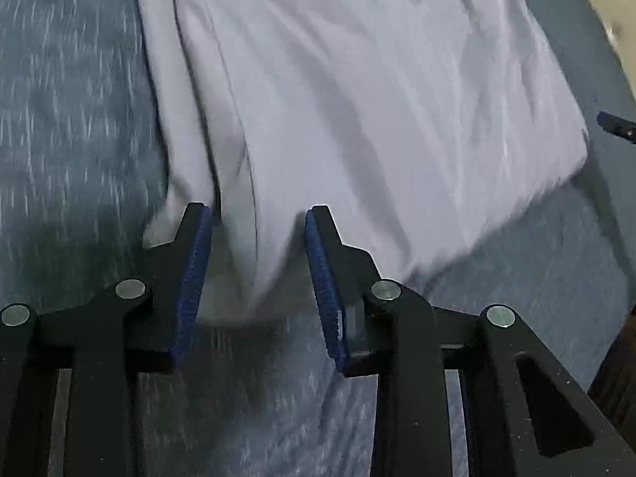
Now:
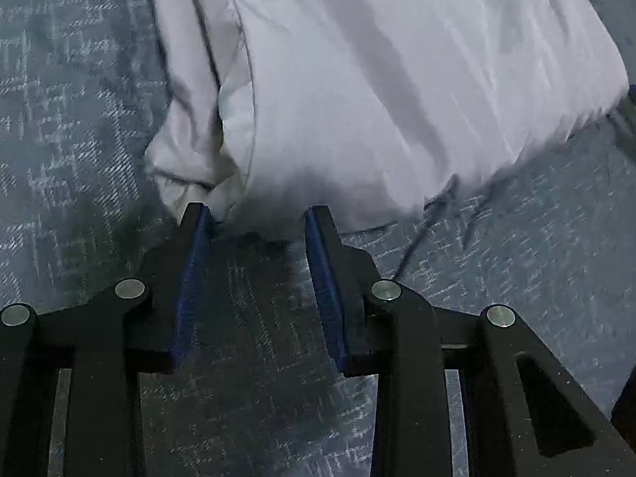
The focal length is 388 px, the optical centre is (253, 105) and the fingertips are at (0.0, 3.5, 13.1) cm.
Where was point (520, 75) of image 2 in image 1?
[486, 164]
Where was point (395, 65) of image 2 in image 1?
[372, 158]
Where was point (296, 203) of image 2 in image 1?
[281, 290]
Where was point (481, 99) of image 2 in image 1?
[446, 193]
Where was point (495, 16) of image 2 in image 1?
[468, 106]
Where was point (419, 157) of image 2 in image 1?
[386, 246]
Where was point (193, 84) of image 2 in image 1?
[192, 181]
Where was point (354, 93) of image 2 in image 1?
[334, 189]
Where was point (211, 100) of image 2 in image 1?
[208, 199]
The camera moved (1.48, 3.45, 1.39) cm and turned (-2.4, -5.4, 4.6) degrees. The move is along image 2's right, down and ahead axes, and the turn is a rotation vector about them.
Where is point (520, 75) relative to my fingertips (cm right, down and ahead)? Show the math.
In image 1: (486, 164)
Lens distortion: too large to triangulate
Depth by eye ≈ 19.6 cm
Right of the camera ≈ 16.3 cm
Down from the camera ≈ -1.8 cm
From the fingertips = (right, down, depth) - fingertips = (16.3, -1.8, 19.6) - (0.0, 3.5, 13.1) = (16.3, -5.3, 6.5) cm
If I closed now, would that point be between the fingertips? no
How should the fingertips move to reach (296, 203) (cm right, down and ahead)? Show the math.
In image 1: (281, 290)
Lens distortion: too large to triangulate
Depth by eye ≈ 12.7 cm
Right of the camera = (x - centre x) × depth / focal length = (296 - 253) × 12.7 / 388 = 1.4 cm
Down from the camera = (y - centre y) × depth / focal length = (203 - 105) × 12.7 / 388 = 3.2 cm
From the fingertips = (right, down, depth) - fingertips = (1.4, 3.2, 12.7) - (0.0, 3.5, 13.1) = (1.4, -0.3, -0.4) cm
If I closed now, would that point be between the fingertips? yes
